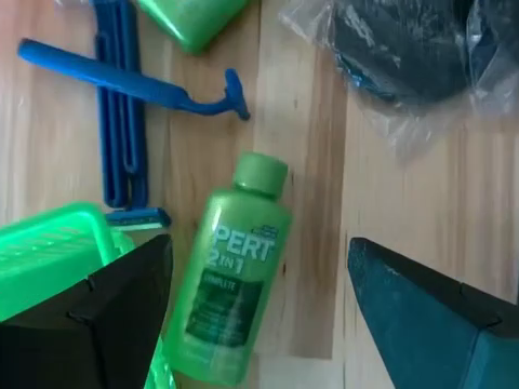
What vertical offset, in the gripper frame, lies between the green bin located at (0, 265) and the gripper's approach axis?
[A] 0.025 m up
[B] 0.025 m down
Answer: B
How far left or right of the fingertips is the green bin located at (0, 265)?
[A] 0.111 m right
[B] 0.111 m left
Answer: B
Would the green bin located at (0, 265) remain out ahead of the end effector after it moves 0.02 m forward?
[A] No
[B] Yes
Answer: B
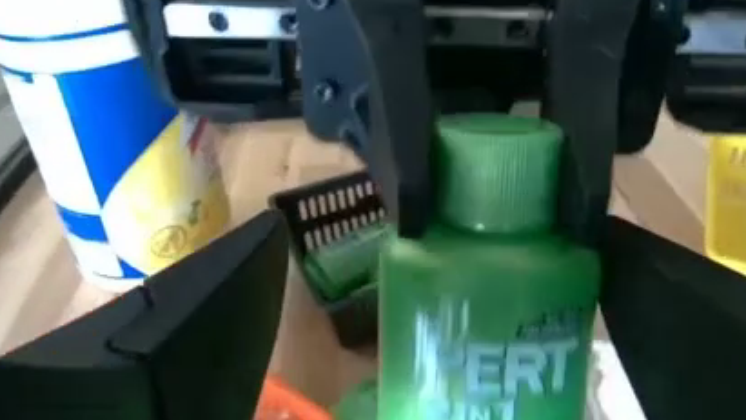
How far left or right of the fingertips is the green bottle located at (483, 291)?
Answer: 0.004 m right
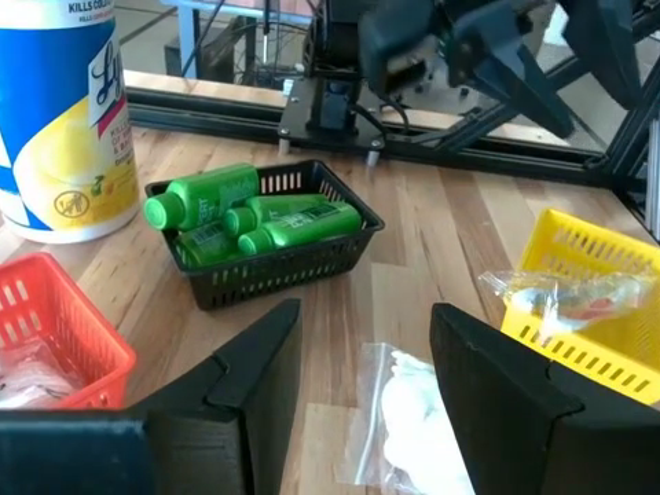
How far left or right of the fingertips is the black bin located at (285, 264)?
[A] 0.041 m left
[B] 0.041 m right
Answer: A
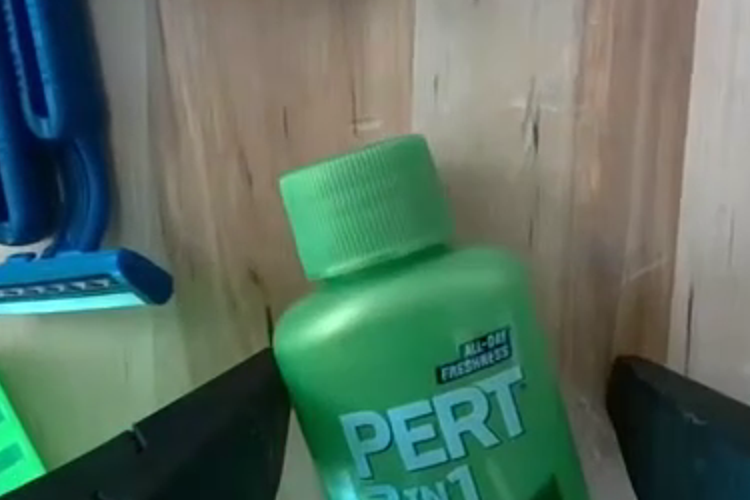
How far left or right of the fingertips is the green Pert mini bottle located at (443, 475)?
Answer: 0.004 m left
